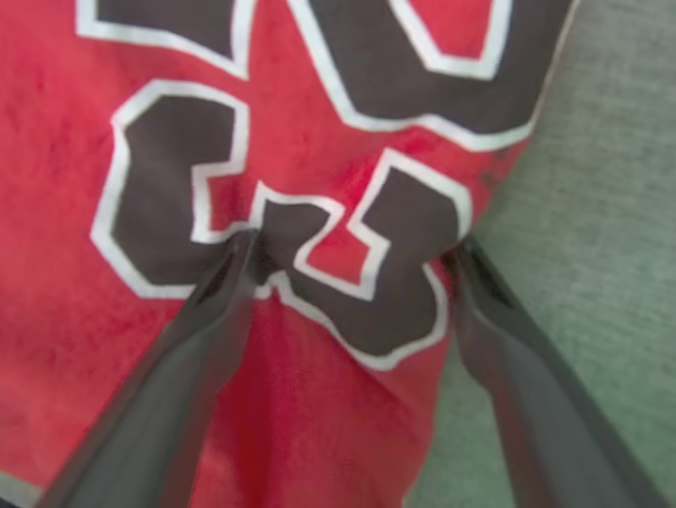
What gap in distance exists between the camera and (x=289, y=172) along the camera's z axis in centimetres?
9.0

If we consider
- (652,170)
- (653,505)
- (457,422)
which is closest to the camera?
(653,505)

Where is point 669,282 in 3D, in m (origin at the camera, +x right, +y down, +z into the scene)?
(0.060, 0.005, 0.083)

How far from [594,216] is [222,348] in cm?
7.1

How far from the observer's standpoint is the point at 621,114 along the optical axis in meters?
0.077

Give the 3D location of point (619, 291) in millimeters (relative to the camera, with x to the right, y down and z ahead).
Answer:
(52, 7, 85)

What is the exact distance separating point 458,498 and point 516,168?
74 millimetres

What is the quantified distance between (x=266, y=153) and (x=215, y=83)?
0.055 ft

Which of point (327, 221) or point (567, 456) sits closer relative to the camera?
point (567, 456)

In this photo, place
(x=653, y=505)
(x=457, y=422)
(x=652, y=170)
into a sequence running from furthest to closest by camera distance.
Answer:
1. (x=457, y=422)
2. (x=652, y=170)
3. (x=653, y=505)

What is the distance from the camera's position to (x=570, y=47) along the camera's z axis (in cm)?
7.7

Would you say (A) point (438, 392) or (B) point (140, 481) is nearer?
(B) point (140, 481)

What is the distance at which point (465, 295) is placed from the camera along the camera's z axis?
0.280ft

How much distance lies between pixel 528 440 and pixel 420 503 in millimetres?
53

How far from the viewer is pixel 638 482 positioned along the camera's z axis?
5.9 cm

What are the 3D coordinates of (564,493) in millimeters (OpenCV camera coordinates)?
(29, 31, 60)

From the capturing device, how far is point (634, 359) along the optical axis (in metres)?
0.088

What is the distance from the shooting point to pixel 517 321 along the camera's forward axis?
8.0 cm

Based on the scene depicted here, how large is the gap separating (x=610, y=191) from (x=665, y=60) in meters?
0.024

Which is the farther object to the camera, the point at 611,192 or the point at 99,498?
the point at 611,192

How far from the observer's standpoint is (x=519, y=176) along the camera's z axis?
0.274 ft

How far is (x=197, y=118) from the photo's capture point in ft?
0.297
